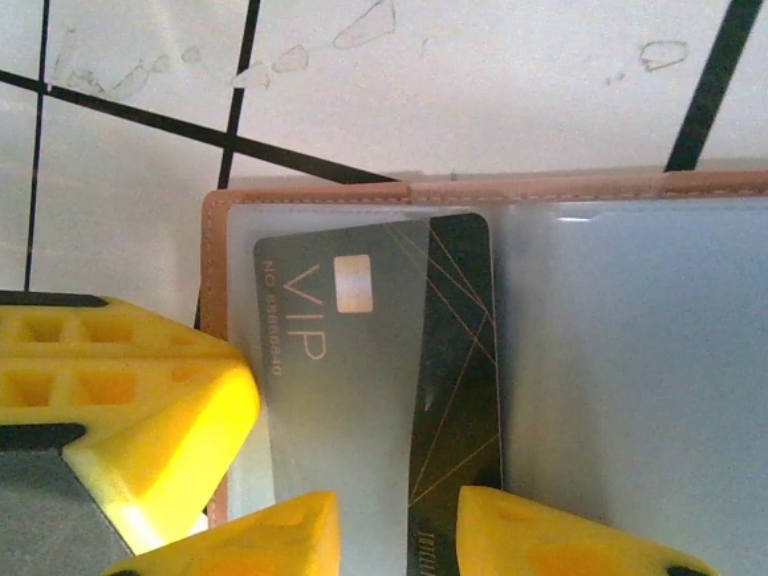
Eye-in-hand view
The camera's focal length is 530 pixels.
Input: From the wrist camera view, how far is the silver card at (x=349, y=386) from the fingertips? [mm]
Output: About 27 mm
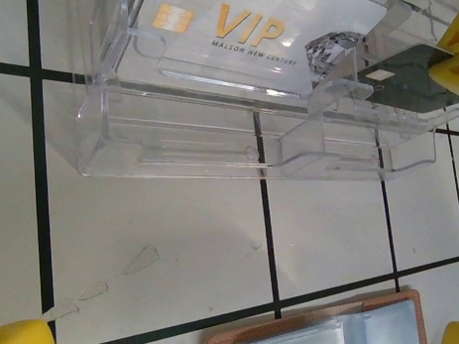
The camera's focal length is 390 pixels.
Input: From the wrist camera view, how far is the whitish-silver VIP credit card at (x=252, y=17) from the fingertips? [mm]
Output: About 100 mm
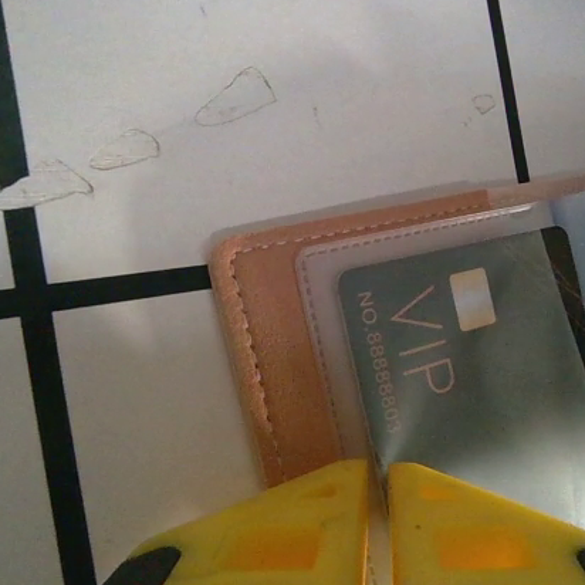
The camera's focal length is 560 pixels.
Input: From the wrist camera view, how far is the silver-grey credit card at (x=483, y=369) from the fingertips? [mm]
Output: About 30 mm
